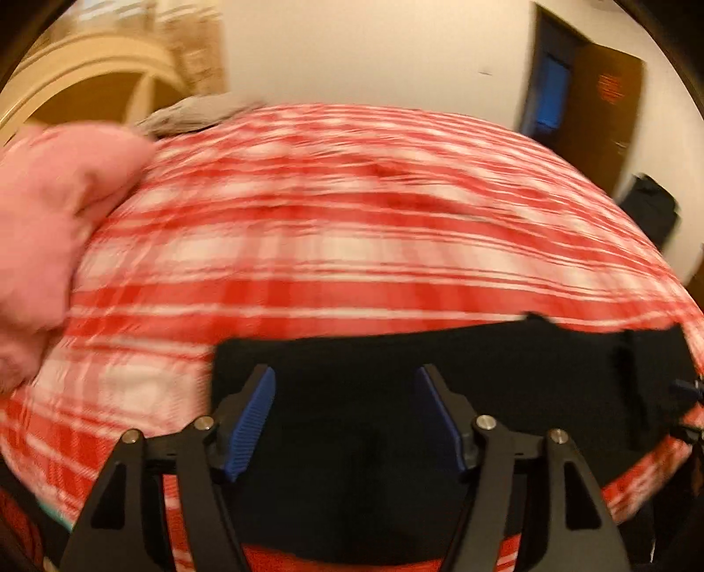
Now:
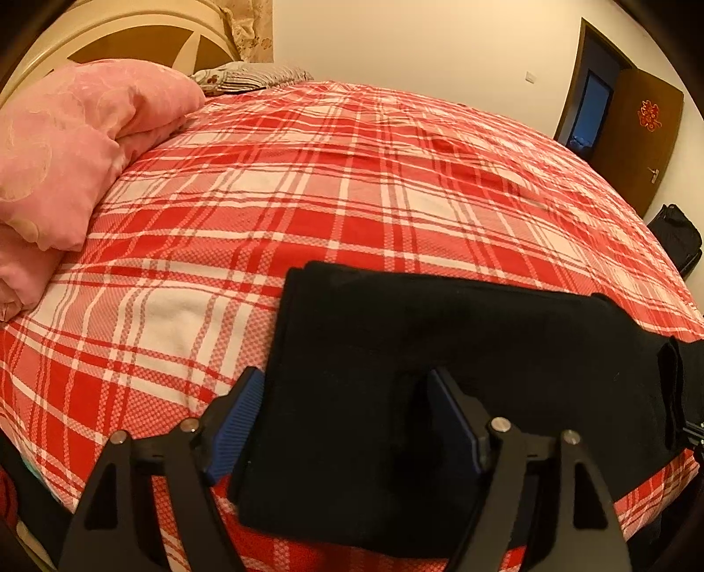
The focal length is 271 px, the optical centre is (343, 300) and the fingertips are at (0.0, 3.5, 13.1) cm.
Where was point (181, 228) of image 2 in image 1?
[138, 305]
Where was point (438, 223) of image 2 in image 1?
[357, 270]
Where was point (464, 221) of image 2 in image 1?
[385, 261]
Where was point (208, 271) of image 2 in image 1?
[162, 345]
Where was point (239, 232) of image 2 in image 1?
[183, 306]
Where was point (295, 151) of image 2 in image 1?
[232, 209]
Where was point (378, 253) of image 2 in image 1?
[296, 313]
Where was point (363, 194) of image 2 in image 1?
[288, 251]
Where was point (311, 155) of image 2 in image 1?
[246, 211]
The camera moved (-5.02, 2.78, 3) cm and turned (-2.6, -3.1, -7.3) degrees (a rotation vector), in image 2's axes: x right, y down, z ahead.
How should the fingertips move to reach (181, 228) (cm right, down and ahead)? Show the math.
Match in image 1: (138, 305)
Lens distortion: too large to triangulate
Depth by eye: about 17.6 cm
Right of the camera: about -12.5 cm
Down from the camera: about -5.6 cm
Offset = (right, down, depth) - fingertips = (-12.5, -5.6, 17.6) - (0.0, 3.5, 13.1) = (-12.5, -9.1, 4.5) cm
Between the fingers? no
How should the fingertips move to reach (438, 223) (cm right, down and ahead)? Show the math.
Match in image 1: (357, 270)
Lens distortion: too large to triangulate
Depth by eye: about 20.7 cm
Right of the camera: about 7.9 cm
Down from the camera: about -6.3 cm
Offset = (right, down, depth) - fingertips = (7.9, -6.3, 20.7) - (0.0, 3.5, 13.1) = (7.9, -9.8, 7.6) cm
Between the fingers? no
